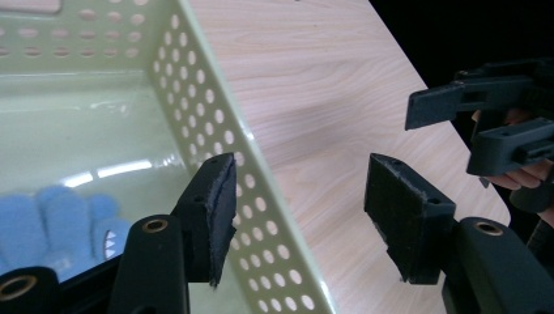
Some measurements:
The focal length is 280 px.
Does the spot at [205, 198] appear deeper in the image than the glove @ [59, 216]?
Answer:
no
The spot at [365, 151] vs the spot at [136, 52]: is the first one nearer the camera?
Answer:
no
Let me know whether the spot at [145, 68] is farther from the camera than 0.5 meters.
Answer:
no
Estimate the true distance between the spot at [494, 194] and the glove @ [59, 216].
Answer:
0.641 meters
